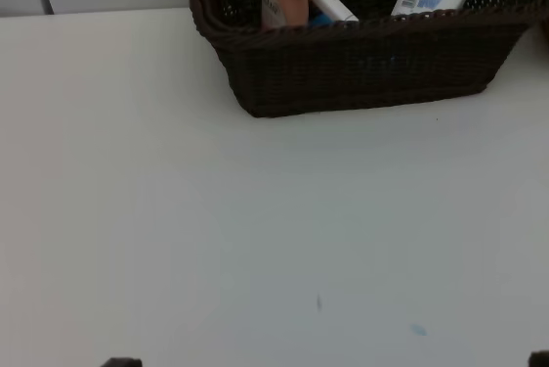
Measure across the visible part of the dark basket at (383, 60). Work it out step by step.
Actual span ≈ 23.8 cm
Edge pixels: (218, 53), (507, 53)
Span in the image = 507 − 218 = 289 px
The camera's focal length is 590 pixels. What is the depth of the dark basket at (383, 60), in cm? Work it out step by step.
Depth = focal length × actual span ÷ span in the image = 590 × 23.8 ÷ 289 = 48.6 cm
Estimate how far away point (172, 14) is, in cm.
63.2
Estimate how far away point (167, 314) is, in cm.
41.2
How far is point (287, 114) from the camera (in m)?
0.529
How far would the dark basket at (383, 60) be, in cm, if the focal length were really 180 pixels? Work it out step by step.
Depth = focal length × actual span ÷ span in the image = 180 × 23.8 ÷ 289 = 14.8 cm
